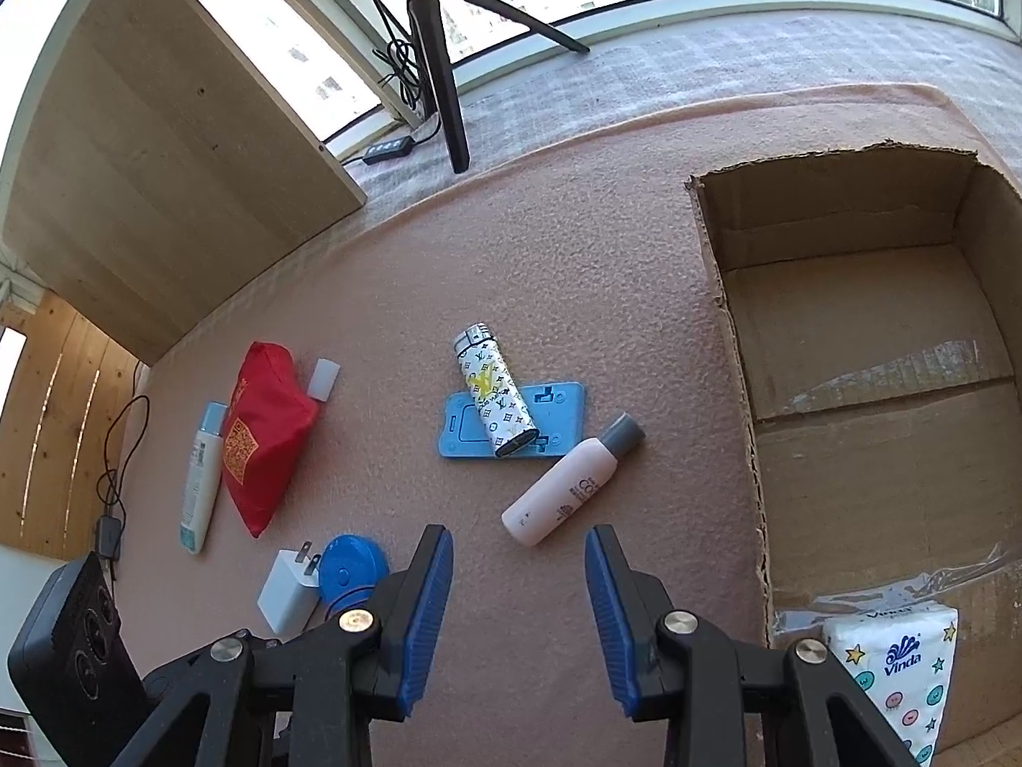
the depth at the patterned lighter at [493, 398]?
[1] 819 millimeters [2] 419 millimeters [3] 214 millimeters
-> [3]
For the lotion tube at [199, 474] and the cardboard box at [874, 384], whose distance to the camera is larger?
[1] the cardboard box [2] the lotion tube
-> [2]
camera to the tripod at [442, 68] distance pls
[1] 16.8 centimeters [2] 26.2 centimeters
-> [2]
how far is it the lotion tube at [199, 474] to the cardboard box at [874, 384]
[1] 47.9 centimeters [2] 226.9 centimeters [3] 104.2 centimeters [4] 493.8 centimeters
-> [1]
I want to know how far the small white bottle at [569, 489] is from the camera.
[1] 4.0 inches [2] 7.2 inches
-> [2]
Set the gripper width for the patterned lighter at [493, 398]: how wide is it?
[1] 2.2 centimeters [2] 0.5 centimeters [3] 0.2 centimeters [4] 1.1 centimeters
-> [1]
